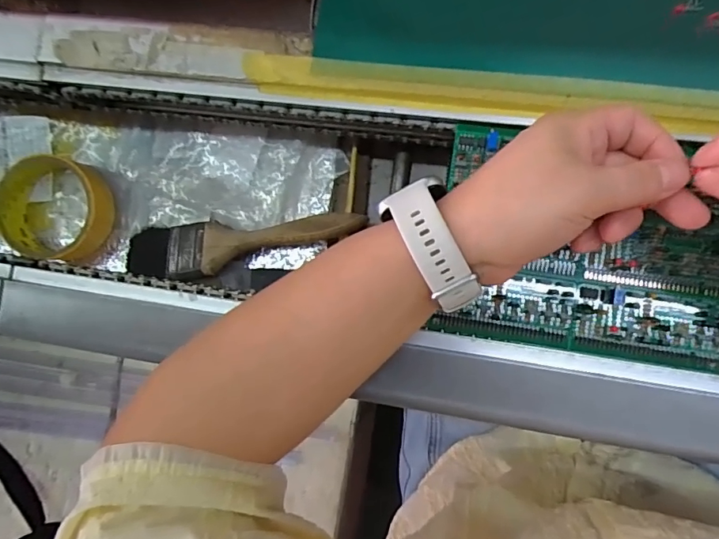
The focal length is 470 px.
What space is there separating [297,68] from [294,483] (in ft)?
1.38

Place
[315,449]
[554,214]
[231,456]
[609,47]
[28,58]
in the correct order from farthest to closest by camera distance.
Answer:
1. [315,449]
2. [28,58]
3. [609,47]
4. [231,456]
5. [554,214]

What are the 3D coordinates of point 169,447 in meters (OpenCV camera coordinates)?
(-0.092, 0.086, 0.228)

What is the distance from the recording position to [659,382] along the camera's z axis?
0.26 metres

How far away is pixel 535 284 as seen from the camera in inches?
11.04

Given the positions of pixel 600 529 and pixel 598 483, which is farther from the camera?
pixel 598 483

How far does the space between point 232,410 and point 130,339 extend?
120mm

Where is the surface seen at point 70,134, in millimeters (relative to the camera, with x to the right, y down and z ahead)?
(-257, -120, 419)

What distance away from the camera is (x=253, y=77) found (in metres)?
0.30

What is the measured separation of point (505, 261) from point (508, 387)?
0.308 feet

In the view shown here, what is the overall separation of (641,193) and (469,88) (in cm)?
11.9

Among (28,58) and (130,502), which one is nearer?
(130,502)

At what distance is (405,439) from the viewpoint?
0.50m

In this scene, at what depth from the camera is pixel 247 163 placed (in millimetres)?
386

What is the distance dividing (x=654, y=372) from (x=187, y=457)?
255 millimetres

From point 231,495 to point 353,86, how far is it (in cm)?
23.8

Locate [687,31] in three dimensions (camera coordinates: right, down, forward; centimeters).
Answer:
(18.9, -13.7, 26.8)

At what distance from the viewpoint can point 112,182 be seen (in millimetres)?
417

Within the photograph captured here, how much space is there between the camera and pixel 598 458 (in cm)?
39.7

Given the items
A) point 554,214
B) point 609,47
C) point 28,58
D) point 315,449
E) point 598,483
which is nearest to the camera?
point 554,214

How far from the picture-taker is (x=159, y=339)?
307mm

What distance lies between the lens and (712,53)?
10.41 inches
